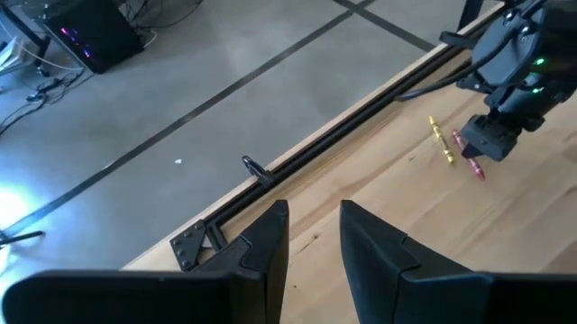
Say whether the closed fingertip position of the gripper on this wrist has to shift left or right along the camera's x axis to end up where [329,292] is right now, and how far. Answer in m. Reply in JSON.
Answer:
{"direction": "right", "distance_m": 0.043}

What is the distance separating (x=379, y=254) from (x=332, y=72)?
1868 millimetres

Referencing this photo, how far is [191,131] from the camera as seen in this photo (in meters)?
1.832

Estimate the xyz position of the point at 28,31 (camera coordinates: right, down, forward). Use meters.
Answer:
(-2.239, -1.142, 2.474)

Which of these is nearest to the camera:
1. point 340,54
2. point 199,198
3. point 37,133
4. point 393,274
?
point 393,274

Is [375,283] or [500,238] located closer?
[375,283]

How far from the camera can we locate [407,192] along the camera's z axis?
17.37 inches

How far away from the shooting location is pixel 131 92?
2.198m

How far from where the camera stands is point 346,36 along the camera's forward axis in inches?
77.91

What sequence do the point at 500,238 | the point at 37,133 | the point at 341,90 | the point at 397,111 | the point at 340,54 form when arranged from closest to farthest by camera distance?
1. the point at 500,238
2. the point at 397,111
3. the point at 341,90
4. the point at 340,54
5. the point at 37,133

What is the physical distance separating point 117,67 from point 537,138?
280.2 centimetres

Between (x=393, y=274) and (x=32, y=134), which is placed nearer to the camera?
(x=393, y=274)

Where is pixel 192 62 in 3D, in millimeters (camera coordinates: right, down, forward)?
(-747, -779, 2221)

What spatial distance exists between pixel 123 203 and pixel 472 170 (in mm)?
1742

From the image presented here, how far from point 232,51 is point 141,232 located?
1417 millimetres

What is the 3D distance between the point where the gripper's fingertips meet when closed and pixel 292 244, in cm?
34.5

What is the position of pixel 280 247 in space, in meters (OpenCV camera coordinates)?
(-0.002, 0.021, 0.073)

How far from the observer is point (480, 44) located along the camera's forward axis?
309 mm

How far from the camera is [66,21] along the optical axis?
6.814 feet

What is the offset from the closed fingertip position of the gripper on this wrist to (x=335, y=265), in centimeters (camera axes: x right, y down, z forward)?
(5.4, 12.3, 30.0)

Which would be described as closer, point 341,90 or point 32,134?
point 341,90

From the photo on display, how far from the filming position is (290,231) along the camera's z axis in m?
0.450

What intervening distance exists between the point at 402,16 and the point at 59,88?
278.7 cm

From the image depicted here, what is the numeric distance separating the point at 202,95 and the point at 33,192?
49.33 inches

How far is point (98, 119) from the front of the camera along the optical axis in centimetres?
211.5

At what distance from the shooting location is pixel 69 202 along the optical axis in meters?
1.752

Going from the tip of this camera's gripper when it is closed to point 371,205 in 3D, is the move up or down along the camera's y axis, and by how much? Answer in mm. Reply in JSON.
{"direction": "down", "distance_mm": 44}
